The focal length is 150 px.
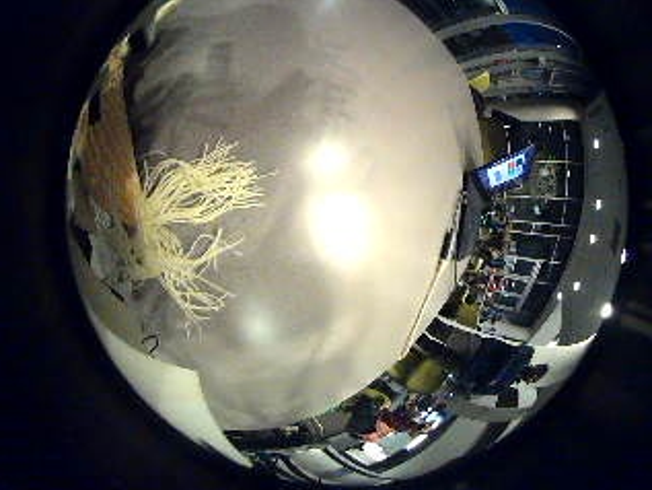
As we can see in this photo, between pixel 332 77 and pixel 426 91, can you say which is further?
pixel 426 91

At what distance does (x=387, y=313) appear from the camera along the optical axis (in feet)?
0.73

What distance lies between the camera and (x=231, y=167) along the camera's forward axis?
86mm

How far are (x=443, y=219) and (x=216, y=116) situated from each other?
1.219ft

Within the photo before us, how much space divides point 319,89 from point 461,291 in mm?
2967

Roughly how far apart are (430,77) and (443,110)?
0.275 ft

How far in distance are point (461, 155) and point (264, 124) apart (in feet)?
1.58

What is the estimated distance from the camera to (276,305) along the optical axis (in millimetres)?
131

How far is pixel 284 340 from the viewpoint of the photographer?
0.14 meters

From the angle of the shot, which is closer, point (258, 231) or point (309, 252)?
point (258, 231)

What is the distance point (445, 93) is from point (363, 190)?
0.41 m

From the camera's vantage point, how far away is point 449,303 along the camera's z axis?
2057mm

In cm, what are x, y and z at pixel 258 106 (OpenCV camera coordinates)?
(-5.4, -9.5, 7.7)

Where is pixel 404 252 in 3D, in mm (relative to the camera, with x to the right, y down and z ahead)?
(109, 14, 205)

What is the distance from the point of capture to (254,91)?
0.232 ft

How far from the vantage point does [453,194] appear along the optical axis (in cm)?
27.1

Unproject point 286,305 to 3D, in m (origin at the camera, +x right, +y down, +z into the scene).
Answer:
(-0.035, 0.055, 0.136)

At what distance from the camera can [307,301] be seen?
14.5 centimetres

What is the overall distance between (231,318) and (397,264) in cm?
19.9

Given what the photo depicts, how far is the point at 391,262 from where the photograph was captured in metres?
0.19

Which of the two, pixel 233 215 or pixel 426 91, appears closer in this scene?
pixel 233 215
